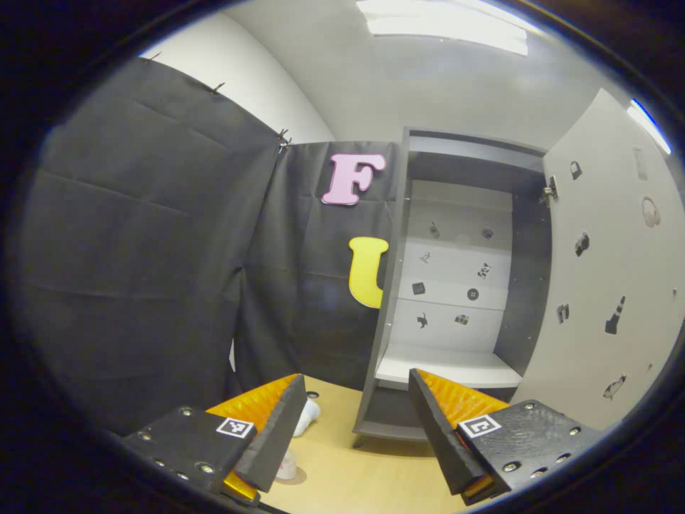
**Work out whether the point at [261, 322] or the white bottle located at [310, 415] is the more distant one.**
the point at [261, 322]

**Okay, the point at [418, 292] versus the point at [328, 122]: which one's closer to the camera?**
the point at [418, 292]

**Please determine whether the point at [206, 322] is closer to the camera than the point at [399, 374].**
no

**The point at [205, 119] is how far from the camera in cm? A rough figure will do.**
80 cm

**Kindly provide the distance between the point at [399, 374] and the white bottle located at [310, 415]. (in cm) A rough figure will do.**
36 cm

